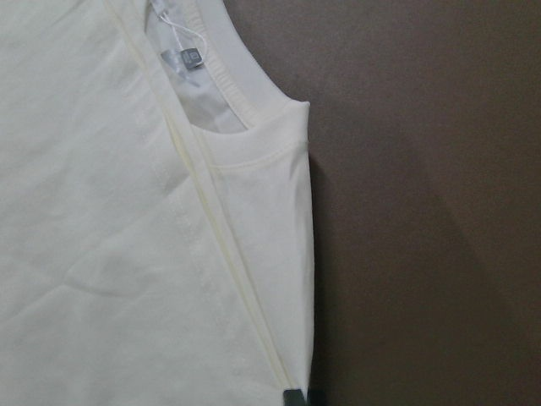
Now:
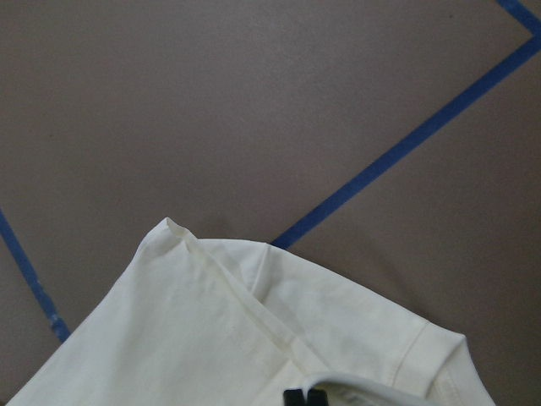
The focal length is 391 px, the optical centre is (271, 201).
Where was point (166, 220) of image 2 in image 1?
out of view
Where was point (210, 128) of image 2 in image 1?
out of view
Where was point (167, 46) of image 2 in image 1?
out of view
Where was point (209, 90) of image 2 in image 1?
out of view
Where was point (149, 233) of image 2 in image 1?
out of view
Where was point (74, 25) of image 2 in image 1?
out of view
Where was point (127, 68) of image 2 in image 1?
out of view
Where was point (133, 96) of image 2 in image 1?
out of view
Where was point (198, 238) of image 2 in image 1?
out of view
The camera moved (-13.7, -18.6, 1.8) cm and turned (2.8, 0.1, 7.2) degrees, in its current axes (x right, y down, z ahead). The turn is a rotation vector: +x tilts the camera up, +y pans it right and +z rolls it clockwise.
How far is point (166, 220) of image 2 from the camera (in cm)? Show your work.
Same point in image 1: out of view, so can't triangulate
Depth ≈ 28.7 cm
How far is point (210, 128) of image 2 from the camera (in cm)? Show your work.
Same point in image 1: out of view, so can't triangulate
Depth ≈ 29.4 cm
